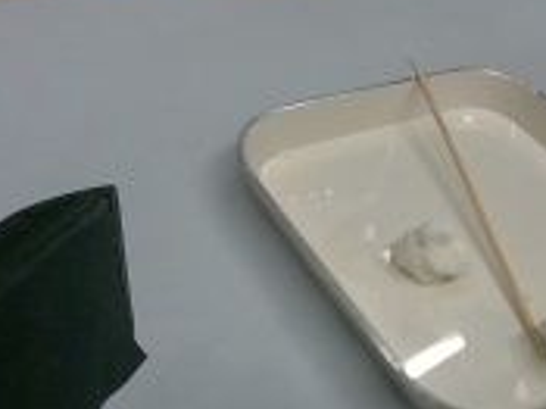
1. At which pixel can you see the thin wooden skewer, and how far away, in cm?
(478, 201), 26 centimetres
